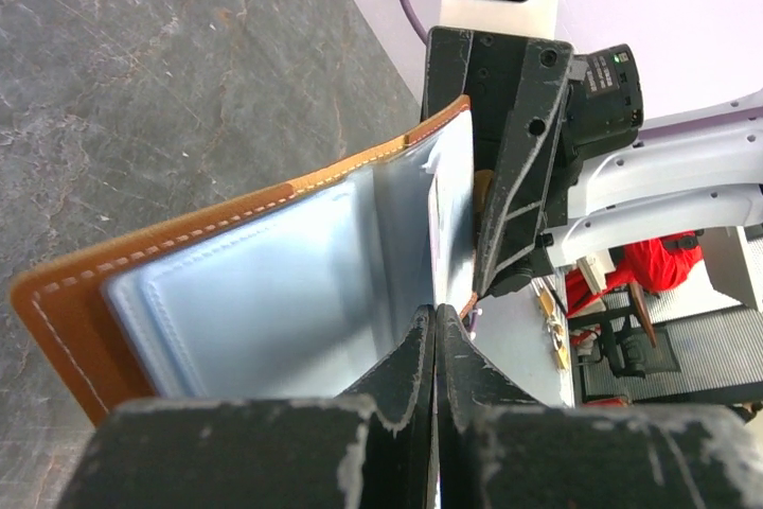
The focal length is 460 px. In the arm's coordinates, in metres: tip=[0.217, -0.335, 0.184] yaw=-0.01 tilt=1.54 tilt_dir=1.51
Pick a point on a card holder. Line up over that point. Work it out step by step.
Card holder: pixel (108, 371)
Where the gripper would land: (142, 408)
Gap right in the image ≈ -0.078 m
Gap up in the image ≈ -0.043 m, after correcting for the viewing angle (in raw pixels, the point is above the landing spot)
Image right, in the arm's axes = (cos(yaw), sin(yaw)) = (cos(-0.01), sin(-0.01)) = (1.000, -0.010)
Image up, in the arm's axes = (-sin(yaw), cos(yaw)) = (0.010, 1.000)
Move = gap right × image right + gap up × image up = -0.078 × (1.000, -0.010) + (-0.043) × (0.010, 1.000) = (-0.078, -0.042) m
Goal = tip + move = (0.217, -0.335) + (-0.078, -0.042) = (0.139, -0.377) m
Length of the move = √((-0.078)² + (-0.042)²) = 0.089 m
Lined up to begin with (within 0.02 m)? 0.089 ≥ 0.02, so no
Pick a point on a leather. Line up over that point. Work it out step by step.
Leather: pixel (65, 312)
Where the gripper would land: (142, 408)
Gap right in the image ≈ -0.088 m
Gap up in the image ≈ -0.036 m, after correcting for the viewing angle (in raw pixels, the point is above the landing spot)
Image right, in the arm's axes = (cos(yaw), sin(yaw)) = (cos(-0.01), sin(-0.01)) = (1.000, -0.010)
Image up, in the arm's axes = (-sin(yaw), cos(yaw)) = (0.010, 1.000)
Move = gap right × image right + gap up × image up = -0.088 × (1.000, -0.010) + (-0.036) × (0.010, 1.000) = (-0.088, -0.035) m
Goal = tip + move = (0.217, -0.335) + (-0.088, -0.035) = (0.129, -0.370) m
Length of the move = √((-0.088)² + (-0.035)²) = 0.095 m
Lined up to begin with (within 0.02 m)? 0.095 ≥ 0.02, so no
